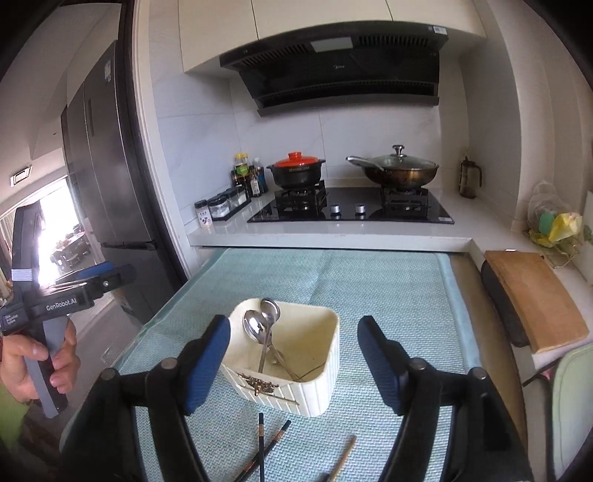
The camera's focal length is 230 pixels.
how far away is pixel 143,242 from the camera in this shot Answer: 36.9 inches
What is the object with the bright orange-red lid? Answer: A black cooking pot
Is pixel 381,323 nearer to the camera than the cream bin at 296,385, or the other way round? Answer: The cream bin at 296,385
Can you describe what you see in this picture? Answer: Your gripper's two dark fingers face a cream container holding metal spoons on a blue-green cloth, with chopsticks nearby, a stove with two pans behind, and a hand holding another gripper at the left.
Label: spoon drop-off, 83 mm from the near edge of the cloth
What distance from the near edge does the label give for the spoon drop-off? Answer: 83 mm
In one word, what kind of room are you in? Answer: Kitchen
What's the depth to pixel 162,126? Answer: 26.7 inches
